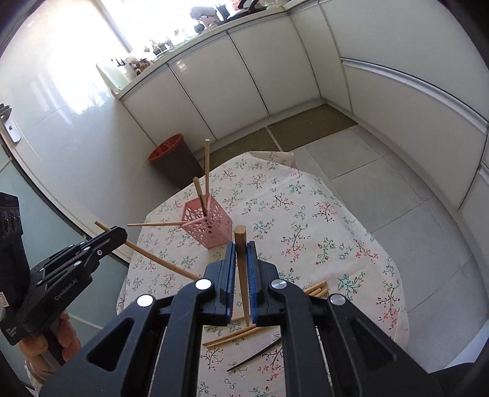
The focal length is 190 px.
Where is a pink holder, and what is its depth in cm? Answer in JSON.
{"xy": [213, 231], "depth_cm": 38.8}
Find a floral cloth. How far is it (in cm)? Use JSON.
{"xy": [301, 229], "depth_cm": 35.8}
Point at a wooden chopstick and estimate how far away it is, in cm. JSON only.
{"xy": [240, 232], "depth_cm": 12.0}
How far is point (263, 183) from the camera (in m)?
0.503
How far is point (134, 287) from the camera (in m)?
0.453
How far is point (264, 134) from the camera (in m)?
1.210
